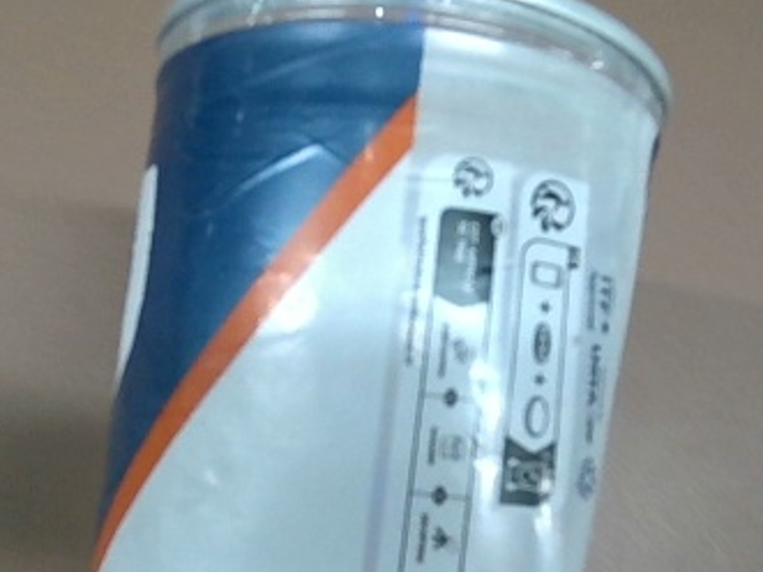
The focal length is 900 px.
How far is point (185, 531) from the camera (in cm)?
9.9
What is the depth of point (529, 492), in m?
0.101
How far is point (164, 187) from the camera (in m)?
0.106
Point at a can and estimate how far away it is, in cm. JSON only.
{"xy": [372, 503], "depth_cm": 9.7}
